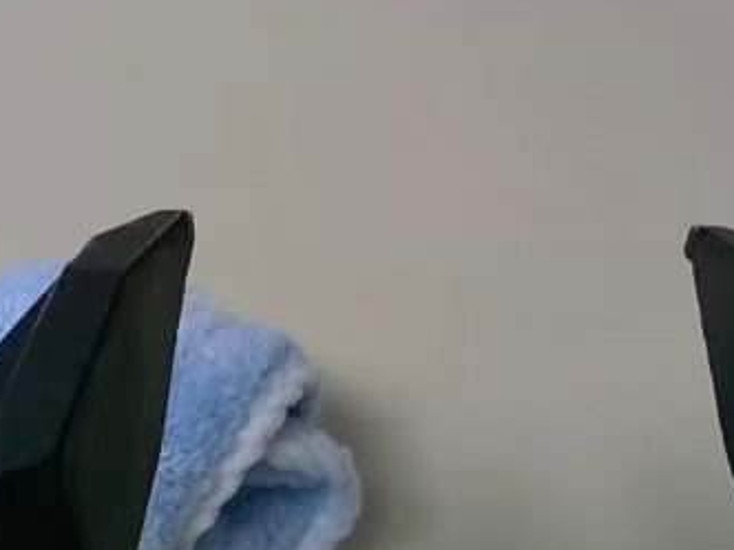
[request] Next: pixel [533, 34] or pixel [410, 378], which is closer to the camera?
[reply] pixel [410, 378]
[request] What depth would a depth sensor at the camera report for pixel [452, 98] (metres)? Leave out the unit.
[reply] 0.305
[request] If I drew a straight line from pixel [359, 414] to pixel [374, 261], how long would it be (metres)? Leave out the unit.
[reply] 0.050
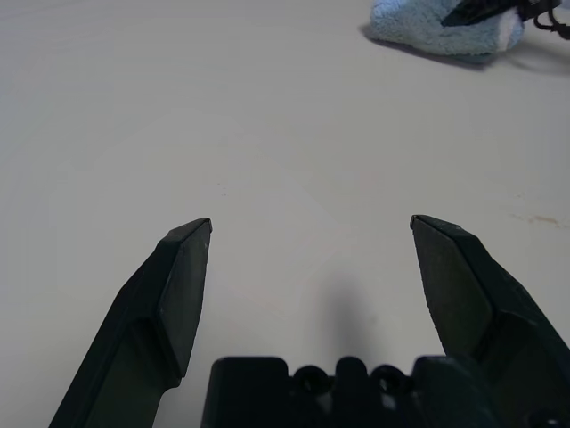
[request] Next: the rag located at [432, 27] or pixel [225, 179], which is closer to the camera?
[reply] pixel [225, 179]
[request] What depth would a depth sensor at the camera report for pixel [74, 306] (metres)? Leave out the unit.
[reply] 0.153
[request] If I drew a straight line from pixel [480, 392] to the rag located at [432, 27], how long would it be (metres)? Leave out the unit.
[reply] 0.430
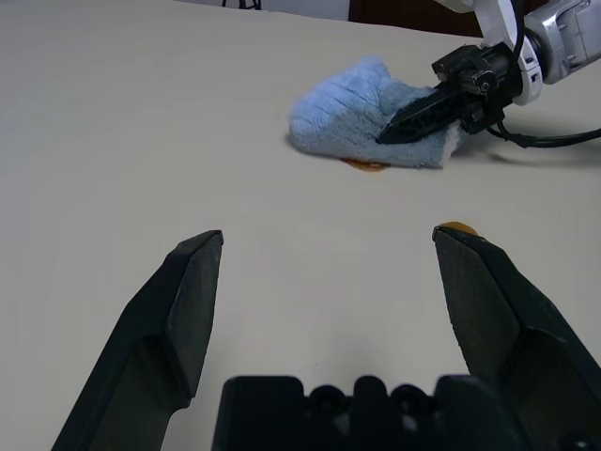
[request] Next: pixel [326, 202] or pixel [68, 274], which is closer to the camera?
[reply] pixel [68, 274]
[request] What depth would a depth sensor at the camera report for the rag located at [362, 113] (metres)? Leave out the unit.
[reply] 0.344
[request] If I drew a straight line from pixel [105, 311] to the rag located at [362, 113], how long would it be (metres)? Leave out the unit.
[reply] 0.264
